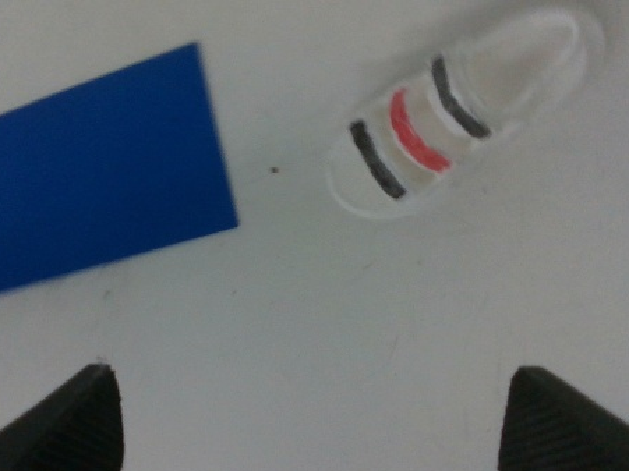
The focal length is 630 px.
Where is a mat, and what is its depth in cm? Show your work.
Position in the image: (80, 170)
Edge pixels: (53, 95), (100, 264)
Apparent size = √((100 - 53)² + (264 - 95)²) = 175 px
Physical size ≈ 10.0 cm
Depth = focal length · physical size / apparent size = 630 · 10.0 / 175 = 36.0 cm
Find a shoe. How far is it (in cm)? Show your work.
Position in the image: (458, 113)
Edge pixels: (431, 62), (494, 145)
Apparent size = √((494 - 431)² + (145 - 62)²) = 104 px
Physical size ≈ 4.4 cm
Depth = focal length · physical size / apparent size = 630 · 4.4 / 104 = 26.7 cm
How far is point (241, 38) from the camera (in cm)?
32.2
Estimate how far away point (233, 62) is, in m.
0.324
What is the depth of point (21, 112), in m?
0.367
